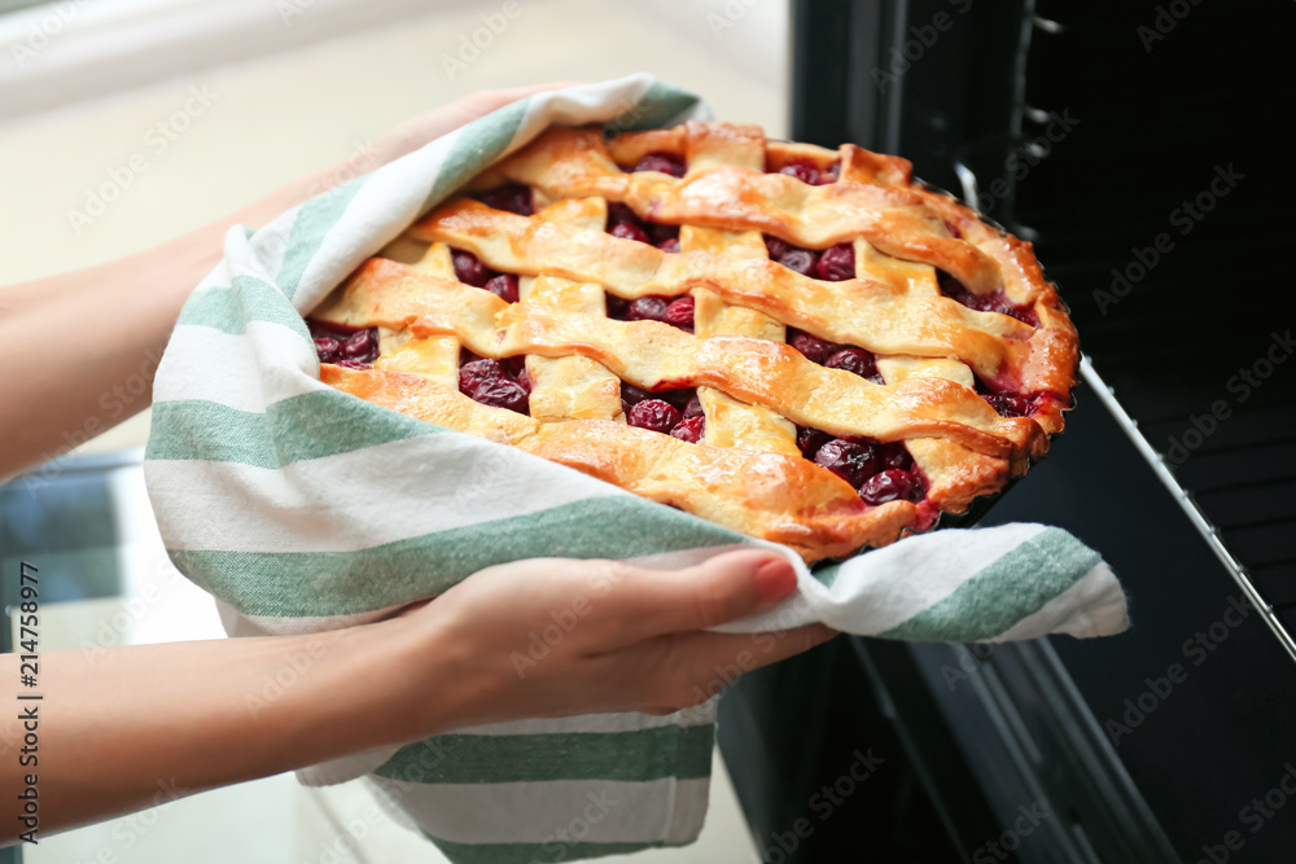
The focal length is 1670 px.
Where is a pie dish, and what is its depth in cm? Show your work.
Position in the image: (722, 329)
Endpoints: (338, 288), (1069, 376)
Apparent size = sqrt((1069 - 338)^2 + (376 - 288)^2) = 736 px
True size ≈ 25.5 cm
Distance = focal length * true size / apparent size = 1670 * 25.5 / 736 = 57.9 cm
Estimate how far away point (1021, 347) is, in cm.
58.4
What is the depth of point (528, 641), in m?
0.504
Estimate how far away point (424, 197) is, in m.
0.604
